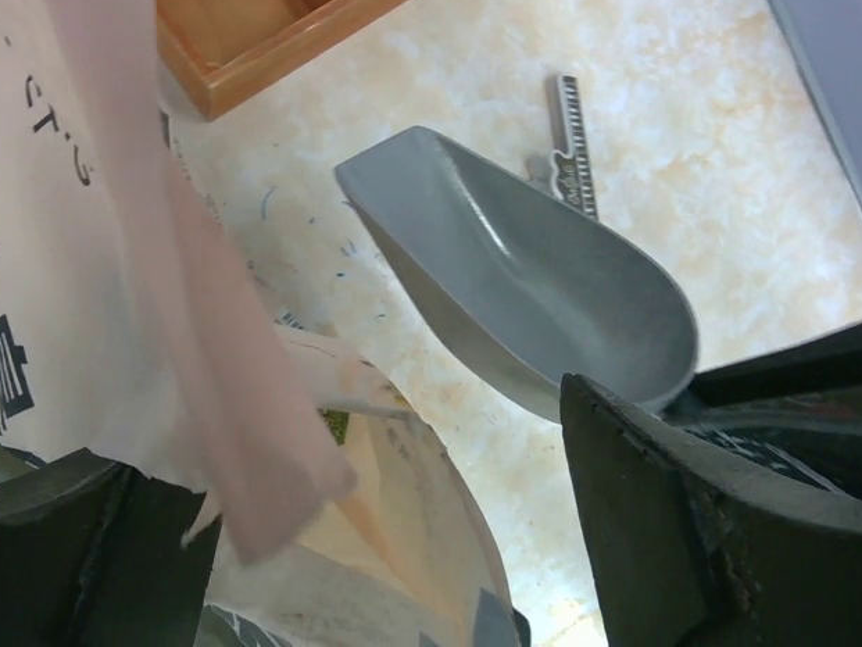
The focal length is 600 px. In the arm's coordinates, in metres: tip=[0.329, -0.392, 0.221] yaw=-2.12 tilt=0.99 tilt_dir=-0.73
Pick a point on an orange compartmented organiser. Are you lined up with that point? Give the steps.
Orange compartmented organiser: pixel (244, 29)
Spot straight below the gripper: (304, 380)
Error right in the image ≈ -0.039 m
Error up in the image ≈ 0.199 m
Image right, in the arm's axes = (cos(yaw), sin(yaw)) = (cos(-2.12), sin(-2.12)) = (-0.522, -0.853)
Image up, in the arm's axes = (-sin(yaw), cos(yaw)) = (0.853, -0.522)
Move = error right × image right + error up × image up = -0.039 × (-0.522, -0.853) + 0.199 × (0.853, -0.522) = (0.190, -0.071) m
Goal = tip + move = (0.329, -0.392) + (0.190, -0.071) = (0.519, -0.463) m
Length of the move = √(0.190² + (-0.071)²) = 0.203 m
Lined up (within 0.02 m)? 0.203 ≥ 0.02, so no
